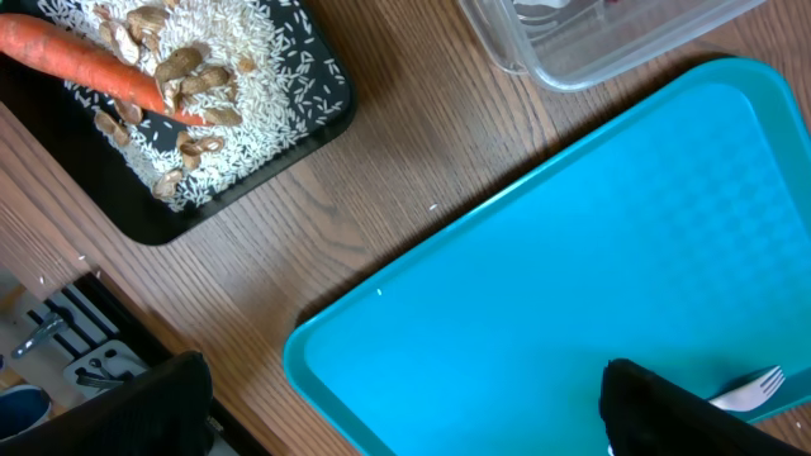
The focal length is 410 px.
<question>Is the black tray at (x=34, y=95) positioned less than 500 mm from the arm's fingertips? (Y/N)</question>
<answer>Y</answer>
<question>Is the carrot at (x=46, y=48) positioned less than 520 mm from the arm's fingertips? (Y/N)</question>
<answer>Y</answer>
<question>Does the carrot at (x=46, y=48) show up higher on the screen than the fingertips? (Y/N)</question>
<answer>Y</answer>
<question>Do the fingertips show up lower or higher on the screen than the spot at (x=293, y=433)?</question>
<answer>higher</answer>
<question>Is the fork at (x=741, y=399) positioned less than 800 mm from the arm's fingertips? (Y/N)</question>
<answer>Y</answer>
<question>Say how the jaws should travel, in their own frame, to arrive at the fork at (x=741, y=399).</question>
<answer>288 mm to the right, 213 mm down and 180 mm forward</answer>
